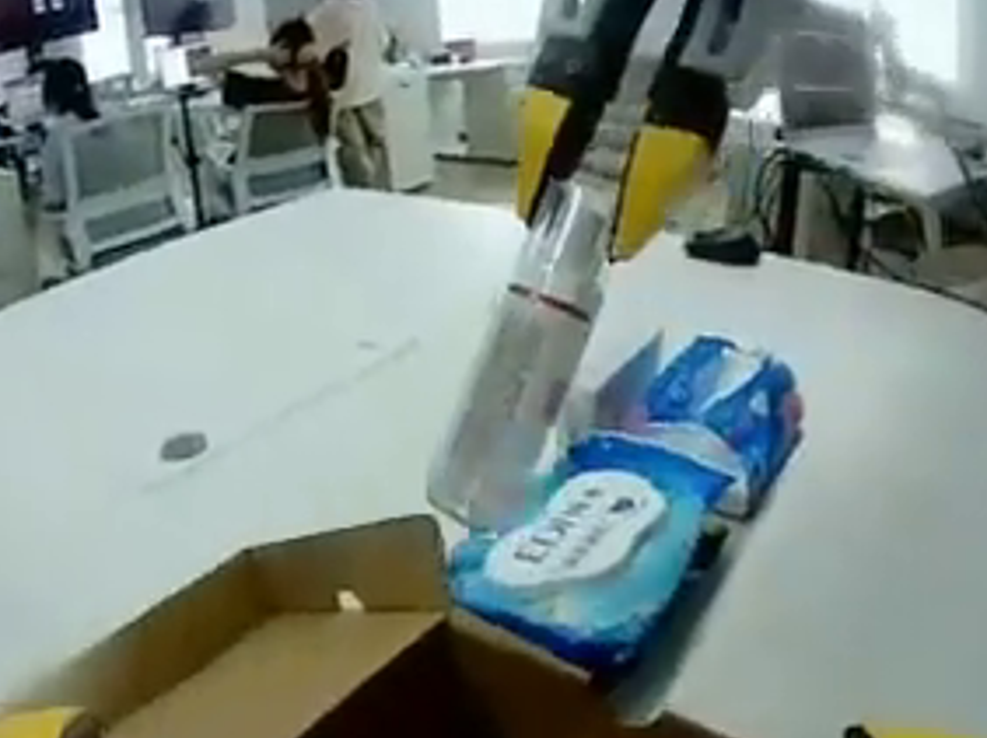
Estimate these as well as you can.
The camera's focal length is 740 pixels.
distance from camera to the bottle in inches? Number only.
9.4
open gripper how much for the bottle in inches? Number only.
1.2
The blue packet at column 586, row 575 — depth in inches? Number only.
13.3
